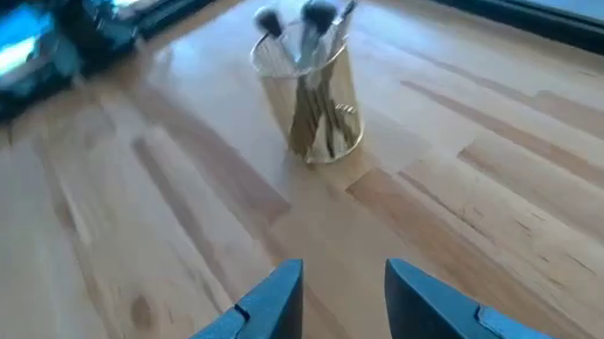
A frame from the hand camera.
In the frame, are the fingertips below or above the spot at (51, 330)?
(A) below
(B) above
B
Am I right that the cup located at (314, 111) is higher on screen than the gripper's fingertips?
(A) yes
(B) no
A
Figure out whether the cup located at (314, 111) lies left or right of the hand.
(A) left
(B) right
A
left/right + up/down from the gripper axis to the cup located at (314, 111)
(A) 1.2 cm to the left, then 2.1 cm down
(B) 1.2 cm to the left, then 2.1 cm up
B
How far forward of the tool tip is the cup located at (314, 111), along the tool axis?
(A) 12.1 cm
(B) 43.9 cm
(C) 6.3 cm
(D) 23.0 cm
D
